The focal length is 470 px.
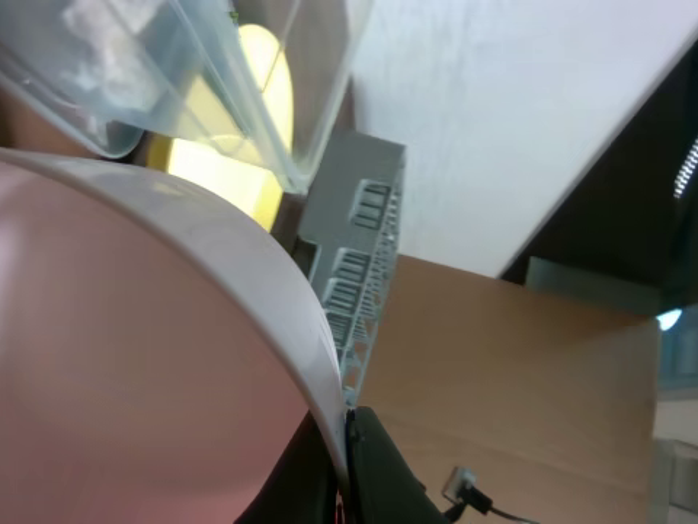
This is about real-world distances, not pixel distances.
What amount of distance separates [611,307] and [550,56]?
888mm

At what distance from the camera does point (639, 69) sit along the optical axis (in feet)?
1.703

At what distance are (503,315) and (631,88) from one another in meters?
0.746

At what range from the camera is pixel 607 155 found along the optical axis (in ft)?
2.226

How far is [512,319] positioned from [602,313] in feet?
0.752

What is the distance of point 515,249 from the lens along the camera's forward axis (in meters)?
1.050

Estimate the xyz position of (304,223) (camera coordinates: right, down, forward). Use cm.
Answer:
(-5.6, -4.8, 59.5)

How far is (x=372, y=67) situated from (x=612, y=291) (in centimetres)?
117.0

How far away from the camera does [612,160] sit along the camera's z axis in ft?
2.285

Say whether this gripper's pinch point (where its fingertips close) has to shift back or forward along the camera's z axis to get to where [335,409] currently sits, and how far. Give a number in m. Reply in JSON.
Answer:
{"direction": "back", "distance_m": 0.019}

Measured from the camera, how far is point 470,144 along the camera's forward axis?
2.403 ft

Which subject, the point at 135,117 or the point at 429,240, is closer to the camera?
the point at 135,117

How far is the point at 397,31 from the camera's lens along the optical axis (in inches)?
21.78

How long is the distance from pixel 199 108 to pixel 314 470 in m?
0.130

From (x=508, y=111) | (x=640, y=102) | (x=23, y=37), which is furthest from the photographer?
(x=508, y=111)

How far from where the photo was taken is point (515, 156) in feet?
2.401

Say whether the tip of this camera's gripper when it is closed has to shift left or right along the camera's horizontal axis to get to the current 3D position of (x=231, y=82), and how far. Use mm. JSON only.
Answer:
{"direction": "left", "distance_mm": 29}

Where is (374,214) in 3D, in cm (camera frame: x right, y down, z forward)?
(3.1, -5.9, 59.7)

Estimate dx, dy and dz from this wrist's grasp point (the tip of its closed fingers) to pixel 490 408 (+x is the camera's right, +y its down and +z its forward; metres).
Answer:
(0.343, 0.317, 1.045)

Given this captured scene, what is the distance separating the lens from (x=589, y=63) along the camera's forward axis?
527 millimetres

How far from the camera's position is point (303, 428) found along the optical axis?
3.16 inches

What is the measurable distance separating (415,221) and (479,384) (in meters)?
0.437

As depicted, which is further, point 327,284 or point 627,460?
point 627,460

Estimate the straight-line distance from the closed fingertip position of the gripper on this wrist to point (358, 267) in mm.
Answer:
487

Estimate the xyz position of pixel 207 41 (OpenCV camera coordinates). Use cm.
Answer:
(-3.6, -5.5, 11.7)

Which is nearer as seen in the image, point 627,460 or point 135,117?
point 135,117

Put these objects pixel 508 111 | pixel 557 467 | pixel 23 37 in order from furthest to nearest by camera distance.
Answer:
pixel 557 467 > pixel 508 111 > pixel 23 37
